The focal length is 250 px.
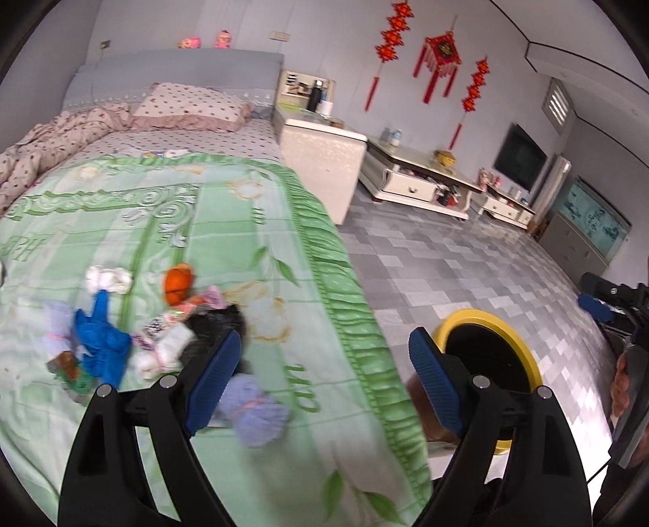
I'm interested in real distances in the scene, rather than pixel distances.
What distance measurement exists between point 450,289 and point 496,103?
111.66 inches

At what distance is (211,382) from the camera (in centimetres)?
7.5

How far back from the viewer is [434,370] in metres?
0.08

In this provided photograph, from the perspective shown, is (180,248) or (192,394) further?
(180,248)

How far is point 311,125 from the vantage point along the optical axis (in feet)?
3.64

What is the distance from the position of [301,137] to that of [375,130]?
1.53 metres

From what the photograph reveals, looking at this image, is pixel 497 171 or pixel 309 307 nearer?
pixel 309 307

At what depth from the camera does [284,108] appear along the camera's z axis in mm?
1484

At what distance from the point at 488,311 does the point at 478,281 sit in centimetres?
31.6

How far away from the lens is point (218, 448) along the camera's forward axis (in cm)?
17.6

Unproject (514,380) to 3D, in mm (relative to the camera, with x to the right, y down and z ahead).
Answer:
(375, 232, 346)

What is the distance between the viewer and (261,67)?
144.2cm

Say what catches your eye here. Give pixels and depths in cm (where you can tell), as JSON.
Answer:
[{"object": "blue rag", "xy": [101, 337]}, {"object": "green quilted bedspread", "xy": [243, 227], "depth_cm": 45.5}, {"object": "cream nightstand", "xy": [321, 158], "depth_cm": 120.9}]

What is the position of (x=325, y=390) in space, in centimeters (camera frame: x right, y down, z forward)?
(0.0, 14.4, 25.6)

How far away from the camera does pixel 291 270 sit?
0.40 meters

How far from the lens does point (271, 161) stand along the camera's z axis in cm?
93.0

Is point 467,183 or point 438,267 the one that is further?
point 467,183

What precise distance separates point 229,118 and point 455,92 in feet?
8.18
